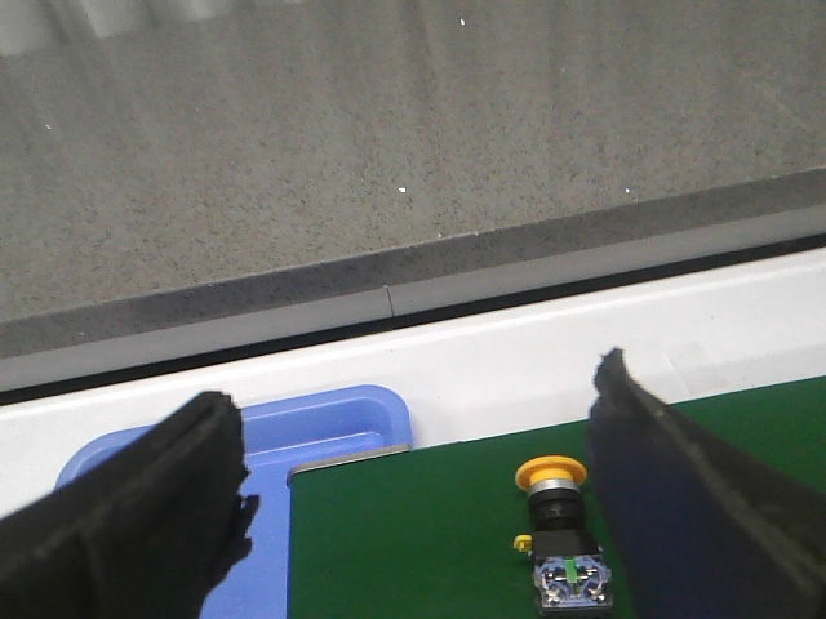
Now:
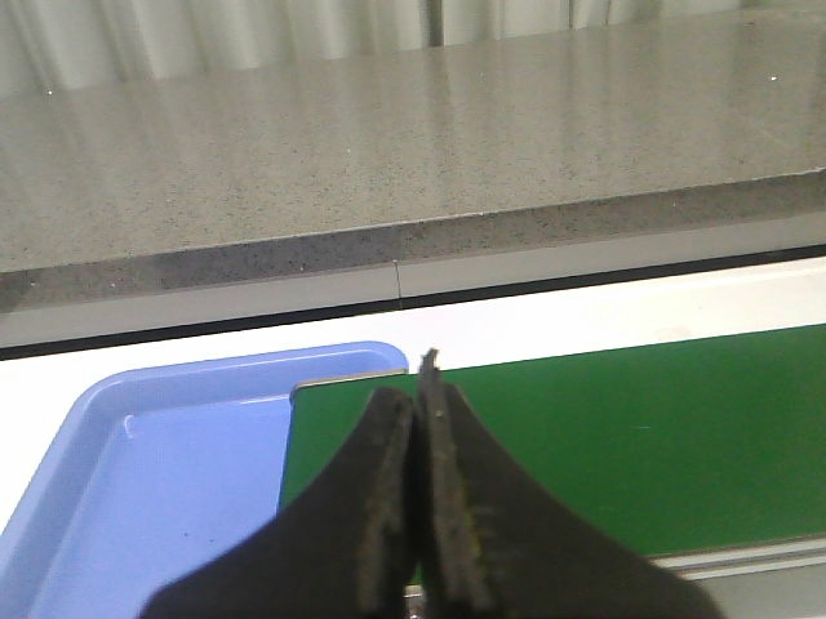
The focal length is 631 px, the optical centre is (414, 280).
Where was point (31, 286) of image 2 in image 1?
out of view
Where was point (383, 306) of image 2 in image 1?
[376, 326]
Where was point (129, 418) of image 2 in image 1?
hidden
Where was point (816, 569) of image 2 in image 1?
out of view
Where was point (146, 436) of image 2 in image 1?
hidden
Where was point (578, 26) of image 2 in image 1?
out of view
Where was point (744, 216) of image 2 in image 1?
[760, 213]
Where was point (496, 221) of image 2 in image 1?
[493, 239]
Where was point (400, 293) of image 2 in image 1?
[393, 312]
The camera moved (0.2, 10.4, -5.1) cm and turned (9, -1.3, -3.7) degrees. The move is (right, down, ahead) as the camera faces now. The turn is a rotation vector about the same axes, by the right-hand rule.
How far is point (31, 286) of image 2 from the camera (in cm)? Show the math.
Match in image 1: out of view, so can't triangulate
Depth ≈ 56.8 cm
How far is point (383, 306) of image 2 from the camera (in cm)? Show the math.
Match in image 1: (376, 326)
Lens distortion: small
Without the rotation = (376, 326) rotated by (-9, 1.3, 3.7) degrees = (383, 425)
Shift in y = 425 - 306 = 119 px
Pixels from centre = 425 - 280 = 145 px
Depth = (focal length * move down - pixels from centre * move ahead) / shift = (631 * 10.4 - 145 * (-5.1)) / 119 = (6562.4 - (-739.5)) / 119 = 7301.9 / 119 = 61.4 cm
